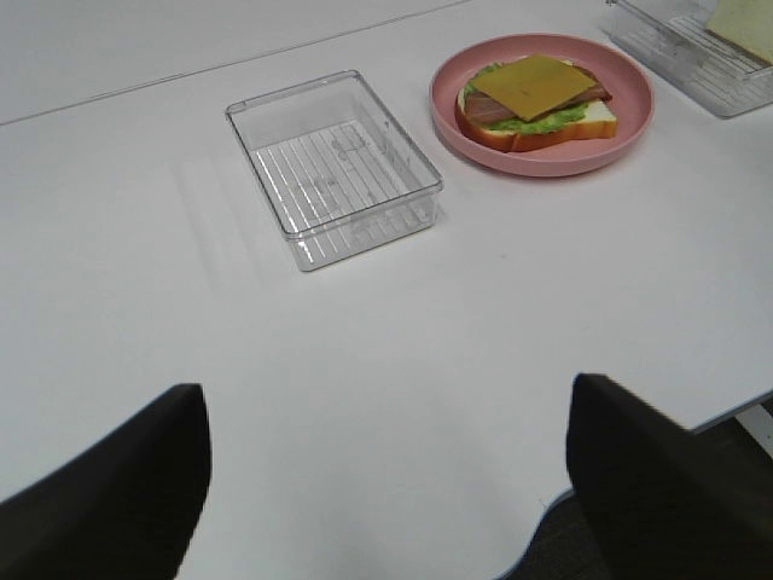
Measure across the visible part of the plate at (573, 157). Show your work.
Physical size ≈ 20.4 cm
Opposite edges: (430, 105), (652, 105)
Size in pixels = 652 - 430 = 222 px
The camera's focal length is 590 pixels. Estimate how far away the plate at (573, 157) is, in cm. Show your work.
Depth = focal length · physical size / size in pixels = 590 · 20.4 / 222 = 54.2 cm
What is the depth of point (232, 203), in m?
0.533
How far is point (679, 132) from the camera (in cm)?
56.7
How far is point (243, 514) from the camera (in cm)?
35.3
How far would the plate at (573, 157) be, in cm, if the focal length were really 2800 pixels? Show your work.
Depth = focal length · physical size / size in pixels = 2800 · 20.4 / 222 = 257.3 cm
